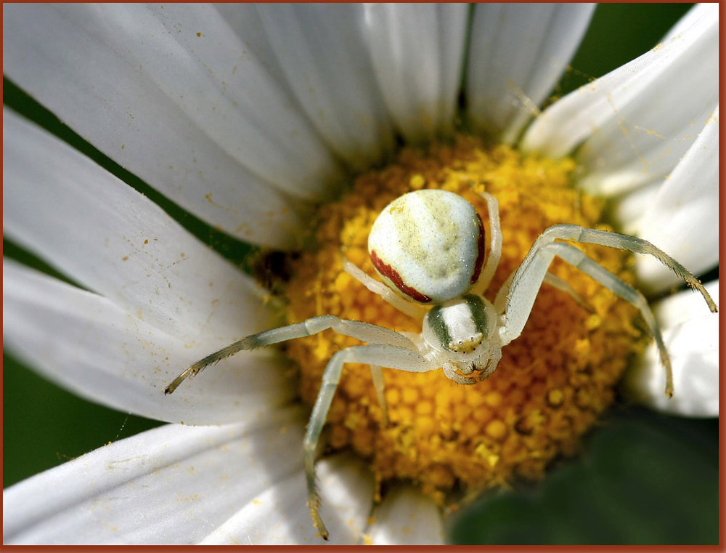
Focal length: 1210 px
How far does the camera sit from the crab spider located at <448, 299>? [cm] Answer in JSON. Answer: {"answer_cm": 5.1}
